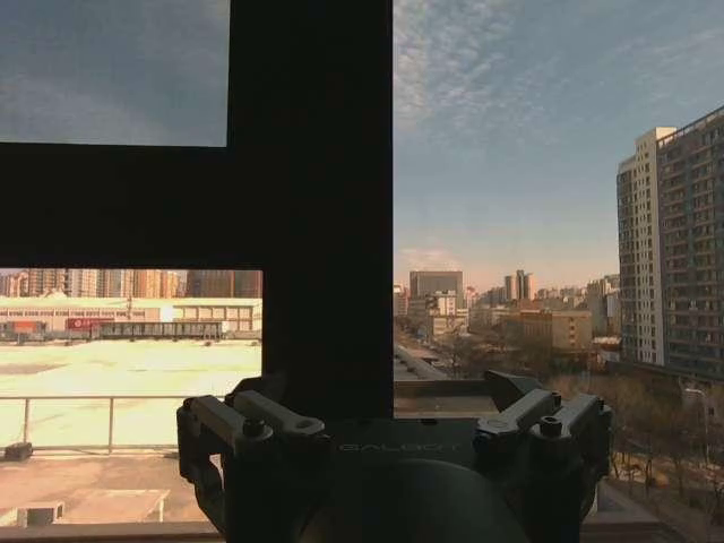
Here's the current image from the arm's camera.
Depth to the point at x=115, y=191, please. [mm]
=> ~447mm
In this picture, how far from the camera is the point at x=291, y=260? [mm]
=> ~454mm
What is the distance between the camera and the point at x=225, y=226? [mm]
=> ~454mm
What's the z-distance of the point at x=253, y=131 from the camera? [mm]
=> ~458mm
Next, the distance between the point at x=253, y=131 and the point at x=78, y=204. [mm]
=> ~189mm
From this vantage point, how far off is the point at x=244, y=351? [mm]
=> ~493mm
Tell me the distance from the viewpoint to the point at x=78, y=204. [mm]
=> ~444mm
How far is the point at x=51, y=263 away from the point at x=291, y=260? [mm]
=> ~242mm
